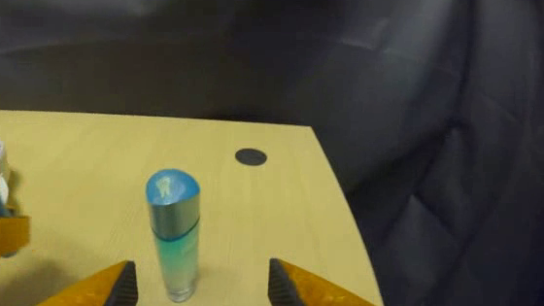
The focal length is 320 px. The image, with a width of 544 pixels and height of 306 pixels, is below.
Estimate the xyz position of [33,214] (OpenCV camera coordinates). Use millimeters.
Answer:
(-332, 99, 352)

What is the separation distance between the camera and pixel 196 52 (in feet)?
2.10

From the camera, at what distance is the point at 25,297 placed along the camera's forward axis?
8.92 inches

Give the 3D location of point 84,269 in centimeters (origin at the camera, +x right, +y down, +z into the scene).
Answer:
(-20.4, 15.0, 29.0)

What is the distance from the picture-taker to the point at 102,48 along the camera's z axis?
23.78 inches

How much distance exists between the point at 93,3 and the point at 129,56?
0.549 ft

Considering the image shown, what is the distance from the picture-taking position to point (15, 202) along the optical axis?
0.36 m

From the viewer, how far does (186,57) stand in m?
0.64

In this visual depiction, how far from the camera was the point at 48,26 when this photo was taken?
551 millimetres

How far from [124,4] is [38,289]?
24.56 inches

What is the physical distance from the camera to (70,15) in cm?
54.7

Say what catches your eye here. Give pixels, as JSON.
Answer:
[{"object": "green bottle", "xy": [174, 230]}]

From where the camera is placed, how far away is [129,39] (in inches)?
23.74
